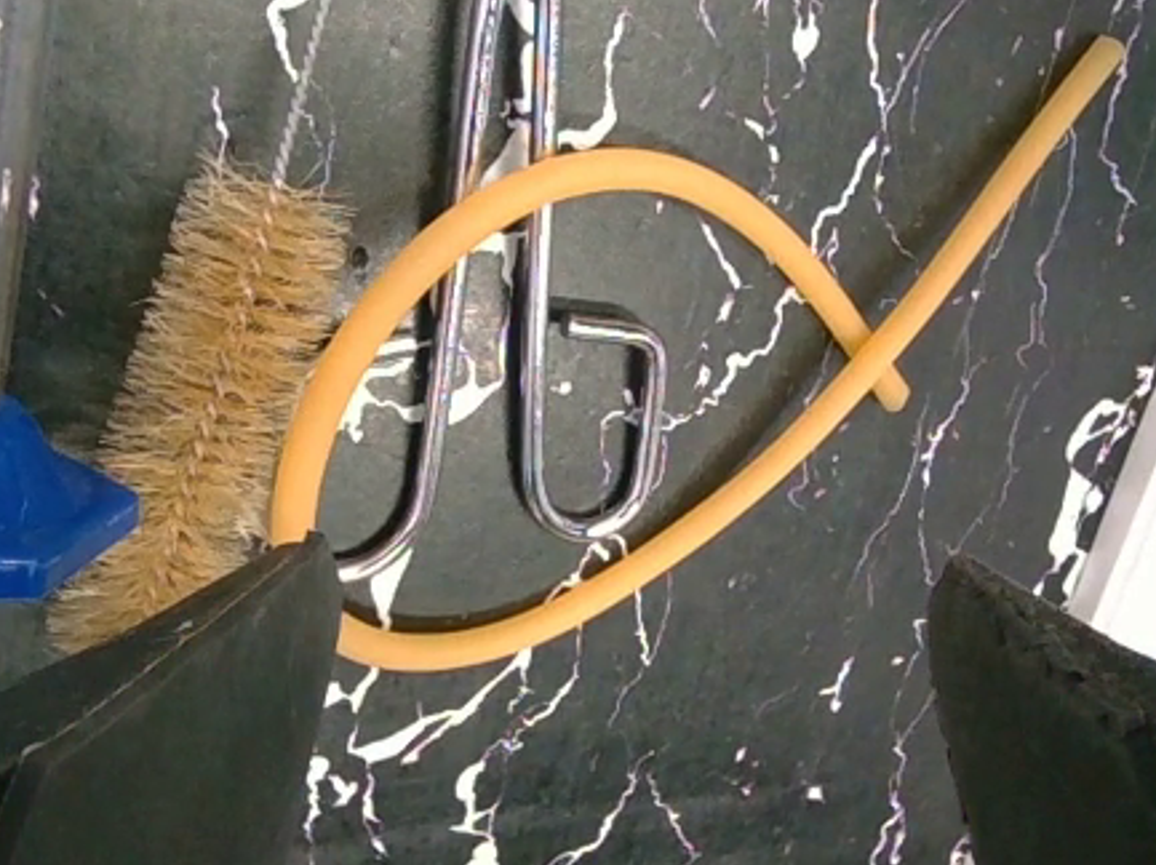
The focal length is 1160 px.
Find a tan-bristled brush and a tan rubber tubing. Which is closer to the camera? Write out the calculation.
Tan-bristled brush: pixel (257, 241), depth ≈ 17.3 cm
Tan rubber tubing: pixel (588, 174), depth ≈ 19.6 cm
Depths: 17.3 < 19.6
Answer: tan-bristled brush
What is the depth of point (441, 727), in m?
0.243
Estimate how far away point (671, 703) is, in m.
0.273
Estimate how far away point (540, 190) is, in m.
0.191
